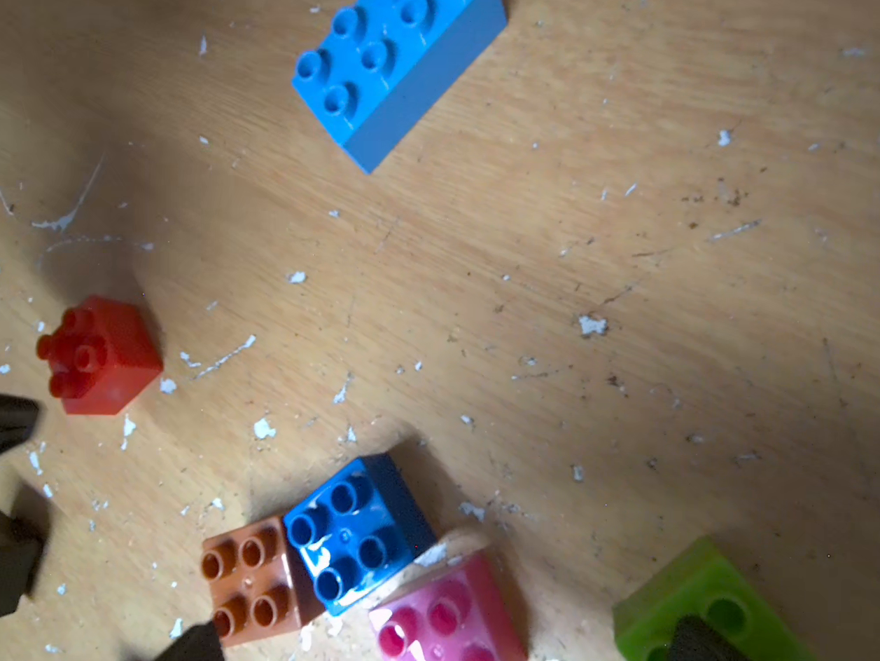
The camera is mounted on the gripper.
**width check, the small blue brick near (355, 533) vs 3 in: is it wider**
Nope.

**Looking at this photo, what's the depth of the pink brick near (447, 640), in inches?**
The depth is 4.8 in.

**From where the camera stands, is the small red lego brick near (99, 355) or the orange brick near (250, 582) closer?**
The orange brick is closer to the camera.

